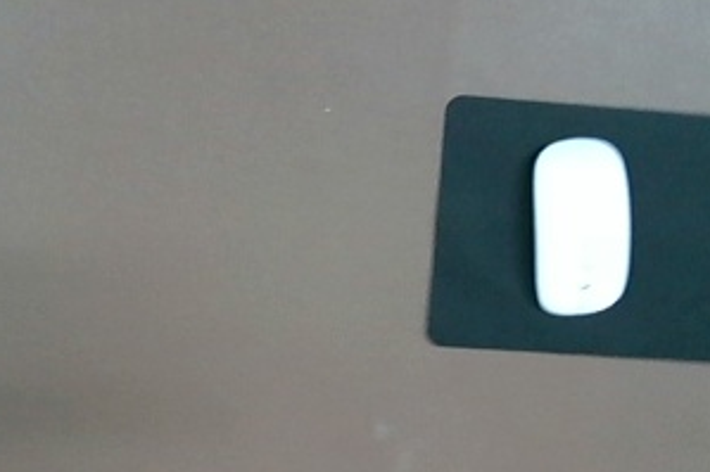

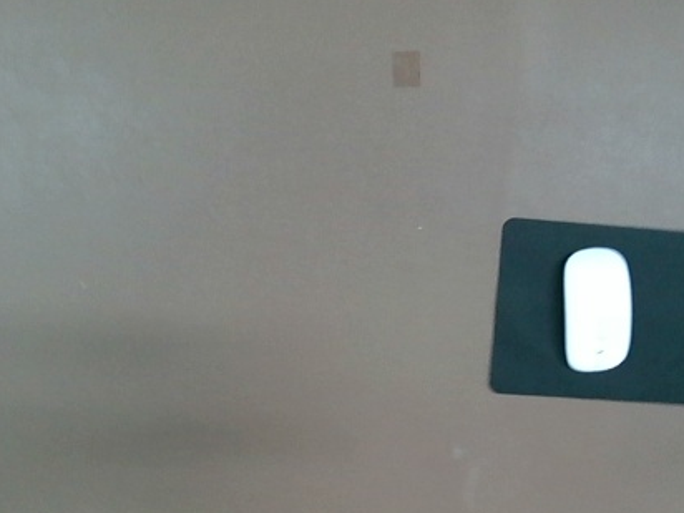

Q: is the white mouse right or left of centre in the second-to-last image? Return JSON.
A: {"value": "right"}
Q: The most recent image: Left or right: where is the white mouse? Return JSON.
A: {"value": "right"}
